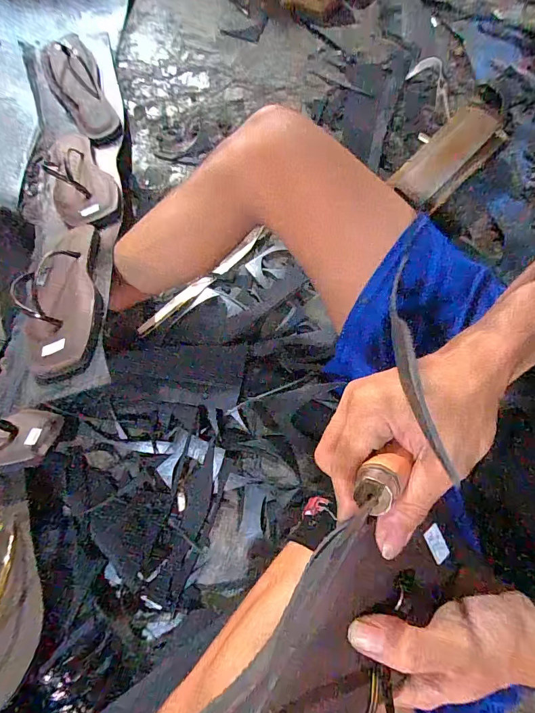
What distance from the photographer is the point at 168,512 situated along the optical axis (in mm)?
497

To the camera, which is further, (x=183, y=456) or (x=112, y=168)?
(x=112, y=168)

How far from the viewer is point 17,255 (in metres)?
0.531

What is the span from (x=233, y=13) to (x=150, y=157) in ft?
1.071

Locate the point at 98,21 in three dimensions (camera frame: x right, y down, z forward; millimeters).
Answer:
(-296, -589, 673)

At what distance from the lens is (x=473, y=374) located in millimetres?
221

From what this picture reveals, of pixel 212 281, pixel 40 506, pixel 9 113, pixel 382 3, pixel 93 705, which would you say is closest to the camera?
pixel 93 705

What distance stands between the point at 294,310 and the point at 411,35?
0.641m

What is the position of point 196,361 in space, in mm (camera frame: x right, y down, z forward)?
(-99, 7, 530)

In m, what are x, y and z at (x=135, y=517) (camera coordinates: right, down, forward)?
(-0.170, 0.207, 0.493)

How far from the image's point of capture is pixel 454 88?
0.670m

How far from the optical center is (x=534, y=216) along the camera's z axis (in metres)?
0.622

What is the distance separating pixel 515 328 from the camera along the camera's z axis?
235 millimetres

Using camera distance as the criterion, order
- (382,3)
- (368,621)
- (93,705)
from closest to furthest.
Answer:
1. (368,621)
2. (93,705)
3. (382,3)

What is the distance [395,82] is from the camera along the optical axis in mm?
700

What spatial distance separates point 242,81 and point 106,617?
2.764 ft

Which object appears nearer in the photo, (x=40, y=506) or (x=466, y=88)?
(x=40, y=506)

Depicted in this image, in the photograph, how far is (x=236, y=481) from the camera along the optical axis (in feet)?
1.648

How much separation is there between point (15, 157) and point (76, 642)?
2.329ft

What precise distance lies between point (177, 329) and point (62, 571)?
331mm

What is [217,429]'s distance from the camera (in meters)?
0.506

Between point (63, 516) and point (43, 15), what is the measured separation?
834mm
